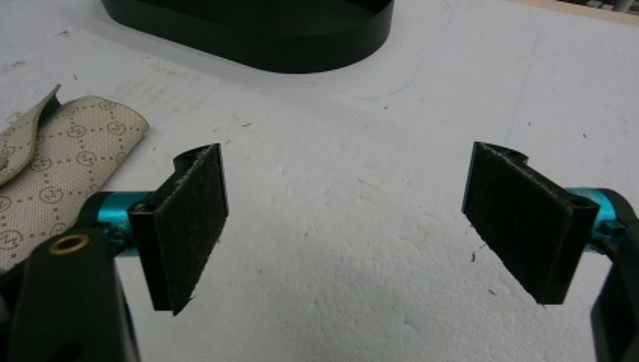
(1) Report the depth value at the tray near (x=256, y=38).
A: 23 cm B: 13 cm C: 7 cm D: 4 cm
Solution: A
(2) The pouch near (x=51, y=177) vs pixel (x=538, y=92), which is nearer the lens?
A: the pouch near (x=51, y=177) B: pixel (x=538, y=92)
Solution: A
(3) How far back from the lens is pixel (x=487, y=47)?
A: 41 cm B: 17 cm C: 64 cm D: 26 cm
Solution: D
(4) How far does the pouch near (x=51, y=177) sit from the tray near (x=256, y=38)?
A: 7 cm B: 32 cm C: 15 cm D: 3 cm
Solution: C
